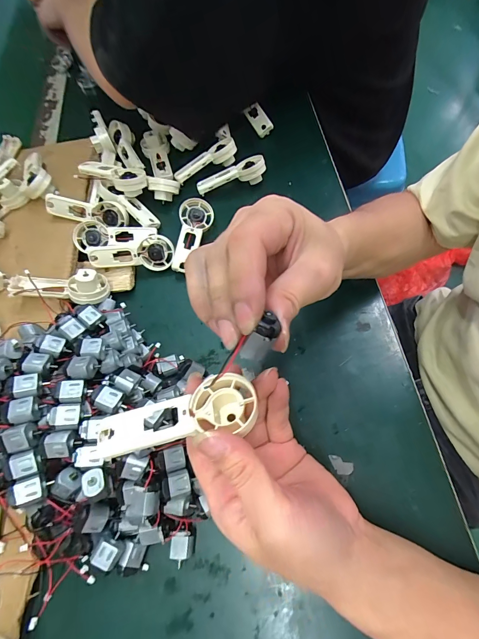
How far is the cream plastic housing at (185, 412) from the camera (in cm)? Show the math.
Opposite edges: (99, 428), (257, 401)
True span: about 9.9 cm
Apparent span = sqrt((257 - 99)^2 + (428 - 401)^2) = 160 px
Focal length: about 320 px
Distance from the camera = focal length * true span / apparent span = 320 * 9.9 / 160 = 19.8 cm
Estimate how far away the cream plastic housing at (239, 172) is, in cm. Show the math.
Opposite edges: (199, 194), (265, 162)
True span: about 9.6 cm
Apparent span = sqrt((265 - 199)^2 + (194 - 162)^2) = 73 px
Distance from the camera = focal length * true span / apparent span = 320 * 9.6 / 73 = 42.1 cm
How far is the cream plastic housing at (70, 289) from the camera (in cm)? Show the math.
Opposite edges: (6, 288), (110, 288)
True span: about 11.1 cm
Apparent span = 110 - 6 = 104 px
Distance from the camera = focal length * true span / apparent span = 320 * 11.1 / 104 = 34.2 cm
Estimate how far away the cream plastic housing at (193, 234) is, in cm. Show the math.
Opposite edges: (193, 197), (183, 273)
True span: about 9.2 cm
Apparent span = sqrt((193 - 183)^2 + (273 - 197)^2) = 77 px
Distance from the camera = focal length * true span / apparent span = 320 * 9.2 / 77 = 38.2 cm
